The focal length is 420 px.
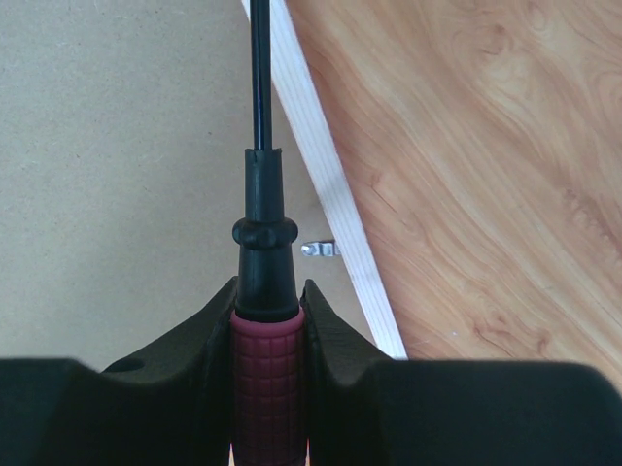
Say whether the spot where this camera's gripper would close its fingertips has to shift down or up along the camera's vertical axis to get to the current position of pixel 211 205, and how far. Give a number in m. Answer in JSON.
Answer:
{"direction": "up", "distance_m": 0.032}

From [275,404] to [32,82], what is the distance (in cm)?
16.0

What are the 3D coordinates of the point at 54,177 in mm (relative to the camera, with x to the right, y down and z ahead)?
(-117, -25, 184)

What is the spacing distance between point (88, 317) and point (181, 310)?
53 millimetres

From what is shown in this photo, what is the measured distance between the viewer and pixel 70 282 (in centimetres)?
21.5

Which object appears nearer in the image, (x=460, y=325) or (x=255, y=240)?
(x=255, y=240)

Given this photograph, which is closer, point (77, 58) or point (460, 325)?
point (77, 58)

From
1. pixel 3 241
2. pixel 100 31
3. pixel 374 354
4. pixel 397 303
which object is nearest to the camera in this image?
pixel 374 354

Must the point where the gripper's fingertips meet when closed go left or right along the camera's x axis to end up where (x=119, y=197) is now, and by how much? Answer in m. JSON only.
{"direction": "left", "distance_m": 0.077}

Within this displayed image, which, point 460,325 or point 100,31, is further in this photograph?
point 460,325

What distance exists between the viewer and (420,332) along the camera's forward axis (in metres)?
0.260

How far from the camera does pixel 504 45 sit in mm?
177

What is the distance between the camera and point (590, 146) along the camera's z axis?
202 mm

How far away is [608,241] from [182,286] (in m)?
0.230

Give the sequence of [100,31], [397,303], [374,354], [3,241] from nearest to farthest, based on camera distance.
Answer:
1. [374,354]
2. [100,31]
3. [3,241]
4. [397,303]

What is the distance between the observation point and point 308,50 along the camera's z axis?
0.570 feet

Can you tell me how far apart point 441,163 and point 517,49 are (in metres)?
0.056

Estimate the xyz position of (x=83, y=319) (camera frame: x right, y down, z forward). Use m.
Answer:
(-0.129, 0.049, 0.230)

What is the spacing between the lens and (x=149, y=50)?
0.525 ft

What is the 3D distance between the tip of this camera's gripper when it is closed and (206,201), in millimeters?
68

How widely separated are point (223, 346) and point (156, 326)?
6.70 inches

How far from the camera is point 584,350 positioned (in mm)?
274

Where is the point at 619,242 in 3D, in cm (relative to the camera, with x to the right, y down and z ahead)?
(16.6, 0.5, 23.1)

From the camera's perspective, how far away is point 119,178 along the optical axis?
7.32 inches

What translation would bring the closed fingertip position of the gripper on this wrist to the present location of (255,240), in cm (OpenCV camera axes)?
(0.0, -1.7, -5.2)

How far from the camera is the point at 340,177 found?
188 millimetres

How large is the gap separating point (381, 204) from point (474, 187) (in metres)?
0.046
